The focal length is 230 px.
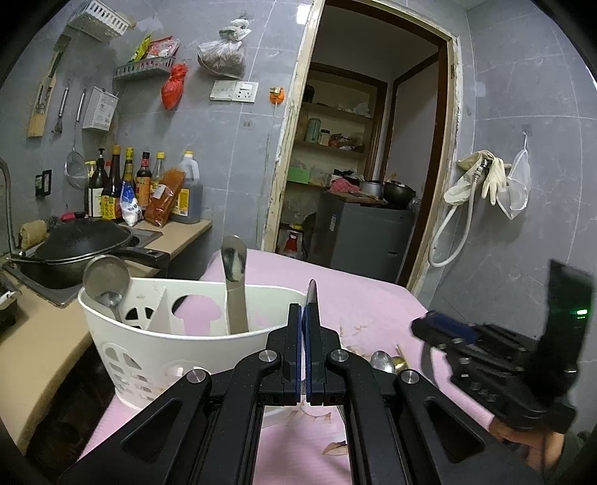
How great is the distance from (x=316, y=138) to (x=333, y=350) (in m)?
2.13

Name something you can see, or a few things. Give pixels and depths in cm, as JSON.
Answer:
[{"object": "white caddy", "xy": [179, 347], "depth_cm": 11.7}]

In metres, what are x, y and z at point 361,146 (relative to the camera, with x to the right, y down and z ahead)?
(0.600, -1.019, 1.987)

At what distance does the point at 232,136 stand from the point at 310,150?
141.4 centimetres

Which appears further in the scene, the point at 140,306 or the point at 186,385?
the point at 140,306

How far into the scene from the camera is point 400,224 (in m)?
1.29

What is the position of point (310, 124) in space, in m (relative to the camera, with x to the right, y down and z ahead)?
(0.099, -1.171, 1.878)

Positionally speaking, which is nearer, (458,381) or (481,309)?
(458,381)

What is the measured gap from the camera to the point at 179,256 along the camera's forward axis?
0.86 m

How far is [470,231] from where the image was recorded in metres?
0.80

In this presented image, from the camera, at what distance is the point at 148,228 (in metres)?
0.61

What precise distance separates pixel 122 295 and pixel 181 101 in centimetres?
84.9

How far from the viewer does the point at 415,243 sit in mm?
1021

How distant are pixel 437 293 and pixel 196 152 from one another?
1.24 m

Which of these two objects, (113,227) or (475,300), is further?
(475,300)

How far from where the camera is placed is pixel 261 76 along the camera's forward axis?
2.150 feet

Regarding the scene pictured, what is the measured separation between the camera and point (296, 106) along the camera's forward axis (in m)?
0.73

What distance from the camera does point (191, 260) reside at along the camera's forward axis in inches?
34.20
